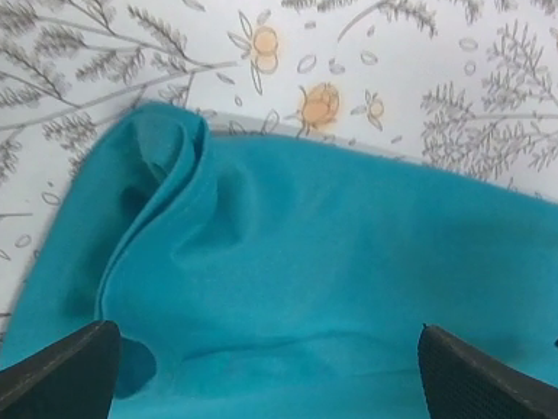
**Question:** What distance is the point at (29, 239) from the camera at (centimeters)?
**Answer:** 22.5 centimeters

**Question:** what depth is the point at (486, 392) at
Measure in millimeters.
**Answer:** 100 millimeters

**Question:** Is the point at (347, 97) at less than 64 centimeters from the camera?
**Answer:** Yes

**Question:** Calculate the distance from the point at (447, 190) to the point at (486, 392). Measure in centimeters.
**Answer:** 21.1 centimeters

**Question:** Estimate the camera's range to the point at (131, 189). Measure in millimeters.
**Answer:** 230 millimeters

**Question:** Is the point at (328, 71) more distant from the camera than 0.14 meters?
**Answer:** Yes

